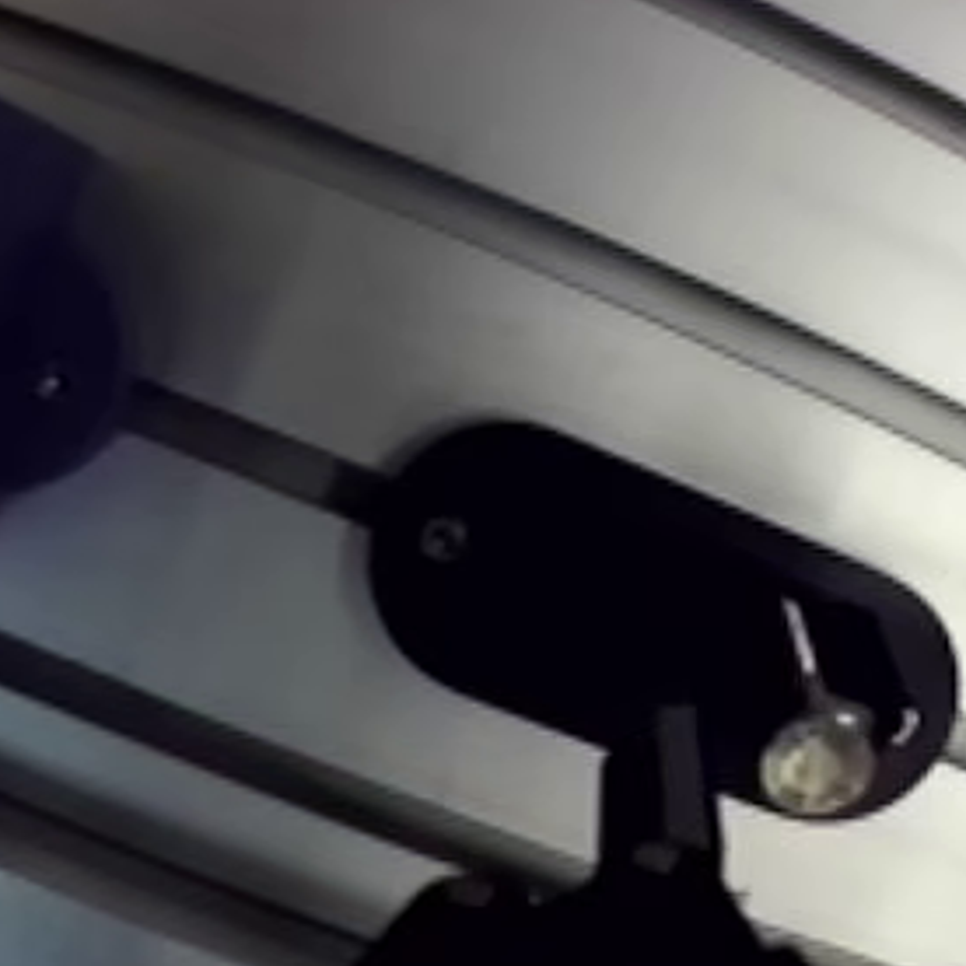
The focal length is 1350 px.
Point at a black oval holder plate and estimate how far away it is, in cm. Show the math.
Position in the image: (582, 593)
Edges: (380, 511), (945, 737)
Apparent span = √((945 - 380)² + (737 - 511)²) = 609 px
Physical span ≈ 10.2 cm
Distance from the camera = focal length · physical span / apparent span = 1350 · 10.2 / 609 = 22.6 cm
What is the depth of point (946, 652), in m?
0.227
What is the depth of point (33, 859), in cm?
21.7
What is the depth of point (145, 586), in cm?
21.7
